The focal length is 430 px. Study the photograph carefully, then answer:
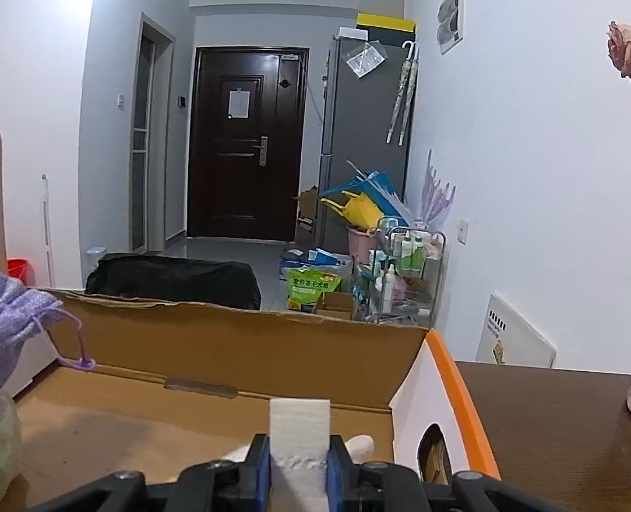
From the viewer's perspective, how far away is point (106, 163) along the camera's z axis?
2.720 metres

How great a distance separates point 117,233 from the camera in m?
3.023

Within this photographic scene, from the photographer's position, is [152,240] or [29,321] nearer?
[29,321]

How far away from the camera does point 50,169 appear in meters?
2.315

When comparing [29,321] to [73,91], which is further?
[73,91]

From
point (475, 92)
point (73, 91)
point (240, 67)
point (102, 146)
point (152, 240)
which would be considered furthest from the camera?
point (240, 67)

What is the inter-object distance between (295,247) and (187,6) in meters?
2.873

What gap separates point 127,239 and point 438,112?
8.042 feet

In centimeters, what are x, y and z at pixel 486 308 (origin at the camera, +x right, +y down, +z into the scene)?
(56.7, 15.6, 135.3)

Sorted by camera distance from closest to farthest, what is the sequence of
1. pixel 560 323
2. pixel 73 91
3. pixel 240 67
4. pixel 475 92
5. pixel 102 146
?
pixel 560 323, pixel 475 92, pixel 73 91, pixel 102 146, pixel 240 67

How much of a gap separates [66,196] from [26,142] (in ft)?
1.606

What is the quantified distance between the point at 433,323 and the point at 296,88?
3.331 metres

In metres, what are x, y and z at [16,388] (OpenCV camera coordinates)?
(-0.229, 0.090, 0.263)

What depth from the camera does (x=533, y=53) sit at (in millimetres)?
1076

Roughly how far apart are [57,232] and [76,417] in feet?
8.558

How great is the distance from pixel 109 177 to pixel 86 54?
3.075 ft

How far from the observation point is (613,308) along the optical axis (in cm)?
70.5

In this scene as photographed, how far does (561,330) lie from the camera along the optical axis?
2.911ft

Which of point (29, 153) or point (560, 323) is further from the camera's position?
point (29, 153)

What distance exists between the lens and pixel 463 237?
1.654 meters

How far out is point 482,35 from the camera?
1482mm

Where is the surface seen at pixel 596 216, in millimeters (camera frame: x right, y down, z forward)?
(601, -116, 795)

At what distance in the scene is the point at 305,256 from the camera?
9.992ft
